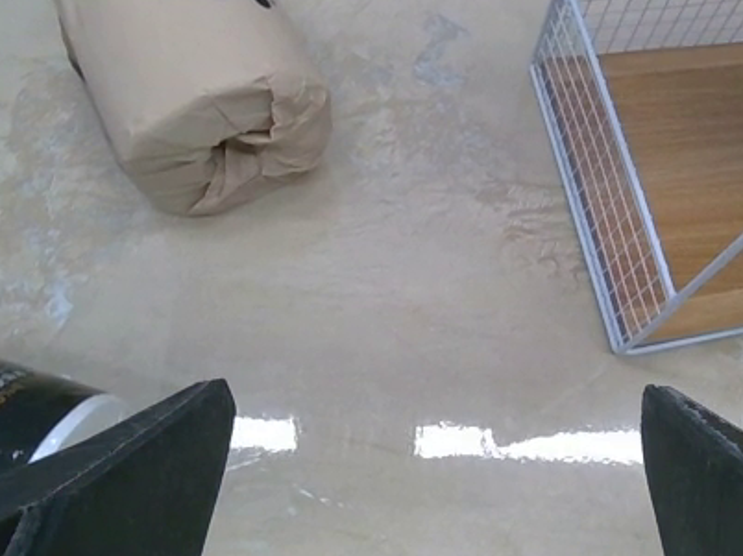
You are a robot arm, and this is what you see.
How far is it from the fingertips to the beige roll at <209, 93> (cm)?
approx. 22.6 cm
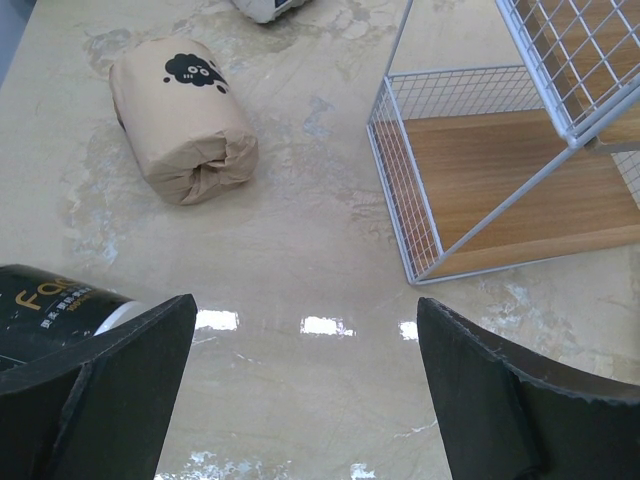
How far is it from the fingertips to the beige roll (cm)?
approx. 22.4 cm
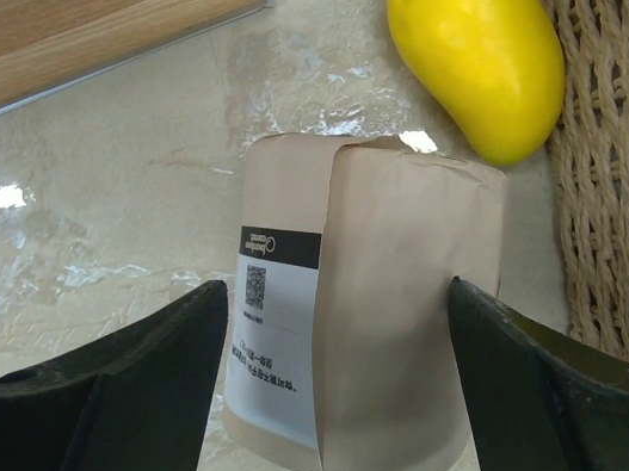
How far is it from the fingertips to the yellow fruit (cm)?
approx. 12.4 cm
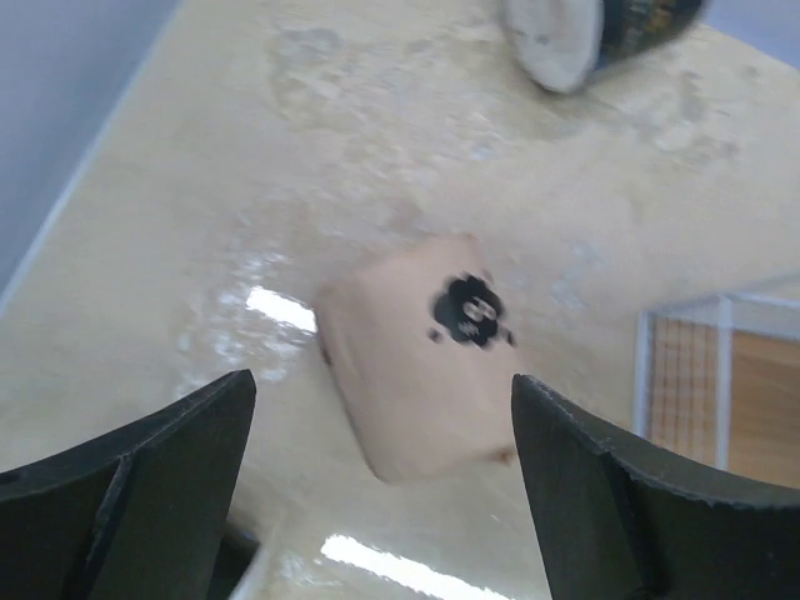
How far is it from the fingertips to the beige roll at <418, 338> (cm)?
approx. 9.6 cm
